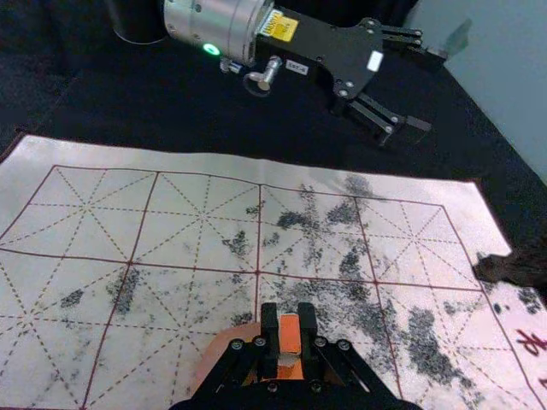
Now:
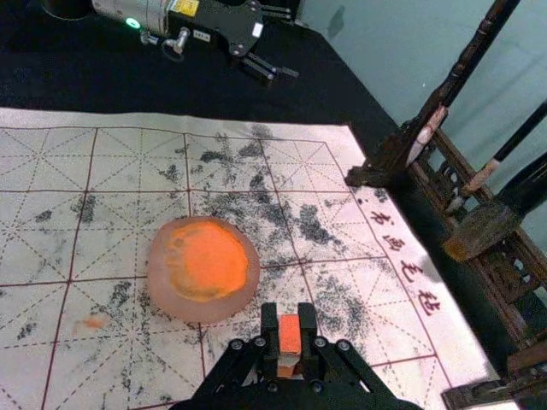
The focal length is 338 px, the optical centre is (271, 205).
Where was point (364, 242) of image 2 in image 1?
[510, 387]
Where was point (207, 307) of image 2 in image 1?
out of view
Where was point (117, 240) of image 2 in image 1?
[155, 347]
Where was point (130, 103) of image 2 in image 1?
[201, 140]
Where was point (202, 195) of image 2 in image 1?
[275, 281]
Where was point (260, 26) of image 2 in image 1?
[379, 55]
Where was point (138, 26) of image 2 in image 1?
[217, 52]
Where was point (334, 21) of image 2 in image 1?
[454, 38]
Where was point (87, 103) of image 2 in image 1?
[153, 138]
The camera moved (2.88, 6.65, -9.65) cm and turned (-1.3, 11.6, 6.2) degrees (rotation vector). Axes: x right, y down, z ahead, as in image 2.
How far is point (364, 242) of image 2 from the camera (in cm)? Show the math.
In image 1: (510, 387)
Lens distortion: small
Corrected for the turn = (510, 387) rotated by (1.3, -11.6, -6.2) degrees = (432, 337)
Parallax in y = 337 - 242 = 95 px
Pixels from centre = 337 - 205 = 132 px
Depth = (focal length * move down - pixels from centre * move ahead) / parallax = (338 * 6.65 - 132 * (-9.65)) / 95 = (2247.7 - (-1273.8)) / 95 = 3521.5 / 95 = 37.1 cm
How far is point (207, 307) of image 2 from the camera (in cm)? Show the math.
In image 1: out of view, so can't triangulate
Depth by eye ~ 26.1 cm
